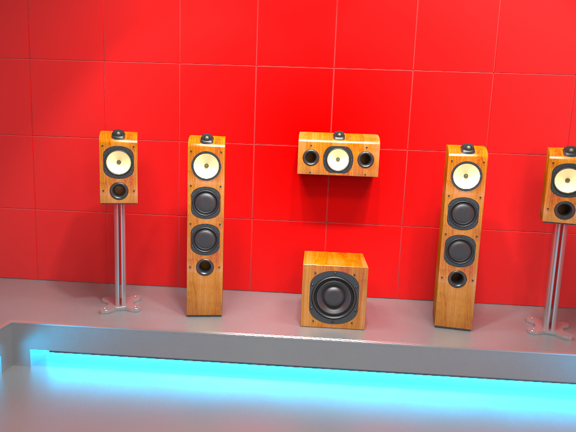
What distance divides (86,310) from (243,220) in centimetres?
112

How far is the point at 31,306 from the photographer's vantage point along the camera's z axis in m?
2.96

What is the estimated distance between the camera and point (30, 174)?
134 inches

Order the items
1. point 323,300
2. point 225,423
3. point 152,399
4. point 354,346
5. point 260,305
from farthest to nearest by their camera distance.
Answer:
point 260,305, point 323,300, point 354,346, point 152,399, point 225,423

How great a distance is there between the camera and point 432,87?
125 inches

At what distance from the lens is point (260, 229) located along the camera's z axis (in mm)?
3360

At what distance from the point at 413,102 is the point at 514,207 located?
0.95 meters

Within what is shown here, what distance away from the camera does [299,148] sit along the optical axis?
3039 mm

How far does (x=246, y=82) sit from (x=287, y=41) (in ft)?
1.20

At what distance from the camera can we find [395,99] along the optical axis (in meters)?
3.19

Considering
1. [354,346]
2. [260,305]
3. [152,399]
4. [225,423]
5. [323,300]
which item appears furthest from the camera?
[260,305]

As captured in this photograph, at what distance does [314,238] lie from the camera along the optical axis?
335cm

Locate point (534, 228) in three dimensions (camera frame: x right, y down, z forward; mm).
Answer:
(1605, 79, 3254)

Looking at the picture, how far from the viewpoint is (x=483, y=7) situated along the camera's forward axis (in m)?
3.08

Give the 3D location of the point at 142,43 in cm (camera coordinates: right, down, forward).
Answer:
(-94, -112, 323)

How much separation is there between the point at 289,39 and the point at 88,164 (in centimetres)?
158

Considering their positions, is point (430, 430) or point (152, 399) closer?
point (430, 430)

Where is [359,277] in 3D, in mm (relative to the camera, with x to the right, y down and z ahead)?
(394, 335, 2741)

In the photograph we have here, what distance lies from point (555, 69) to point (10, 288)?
377 centimetres

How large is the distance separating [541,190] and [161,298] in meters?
2.54

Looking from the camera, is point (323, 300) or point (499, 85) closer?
point (323, 300)

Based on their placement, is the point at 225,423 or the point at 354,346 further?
the point at 354,346

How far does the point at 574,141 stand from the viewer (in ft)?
10.4
